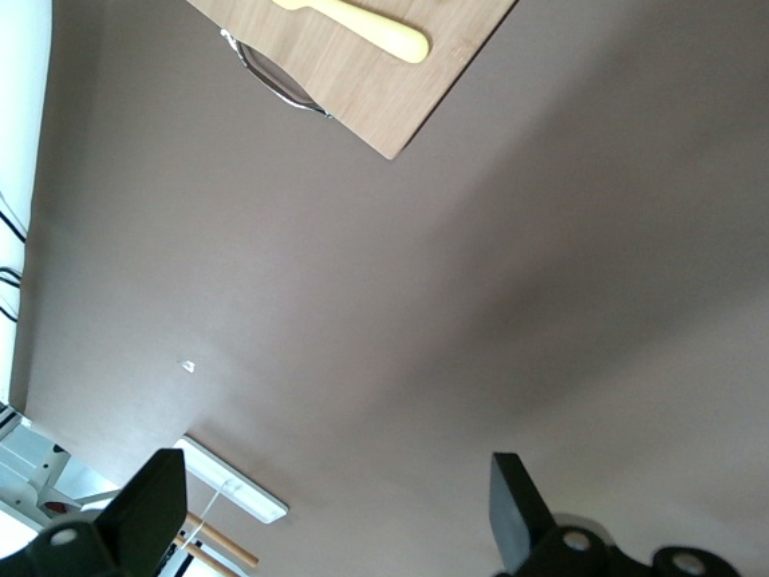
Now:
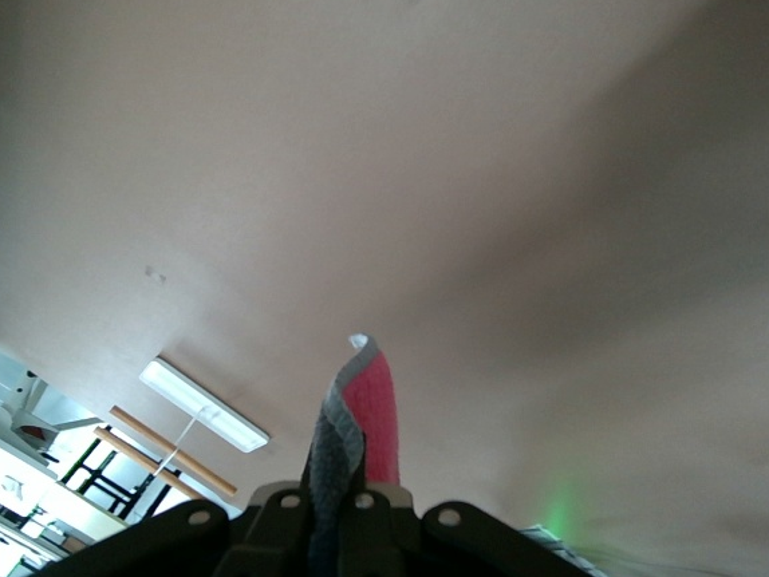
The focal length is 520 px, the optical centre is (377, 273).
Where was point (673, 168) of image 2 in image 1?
[604, 279]
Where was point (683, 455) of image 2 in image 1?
[660, 515]
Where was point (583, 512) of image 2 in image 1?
hidden
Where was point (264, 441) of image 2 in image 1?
[283, 511]
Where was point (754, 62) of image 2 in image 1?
[648, 206]
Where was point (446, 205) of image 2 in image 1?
[430, 307]
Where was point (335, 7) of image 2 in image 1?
[332, 164]
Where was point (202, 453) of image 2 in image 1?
[226, 525]
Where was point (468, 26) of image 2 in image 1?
[434, 178]
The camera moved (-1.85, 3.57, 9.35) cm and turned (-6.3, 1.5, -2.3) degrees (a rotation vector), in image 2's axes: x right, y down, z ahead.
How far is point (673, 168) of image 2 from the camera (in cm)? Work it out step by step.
In image 1: (604, 279)
Lens distortion: small
Corrected for the turn = (604, 279) rotated by (6.3, -1.5, 2.3) degrees = (590, 231)
Disparity in x = 590 - 673 = -83 px
Pixels from centre = 590 - 377 = 213 px
Depth = (focal length * move right - pixels from centre * move ahead) / disparity = (520 * (-1.85) - 213 * 9.35) / (-83) = (-962 - 1991.55) / (-83) = -2953.55 / (-83) = 35.6 cm
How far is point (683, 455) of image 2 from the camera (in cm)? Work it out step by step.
In image 1: (660, 515)
Lens distortion: small
Corrected for the turn = (660, 515) rotated by (6.3, -1.5, 2.3) degrees = (623, 456)
Disparity in x = 623 - 683 = -60 px
Pixels from centre = 623 - 377 = 246 px
Depth = (focal length * move right - pixels from centre * move ahead) / disparity = (520 * (-1.85) - 246 * 9.35) / (-60) = (-962 - 2300.1) / (-60) = -3262.1 / (-60) = 54.4 cm
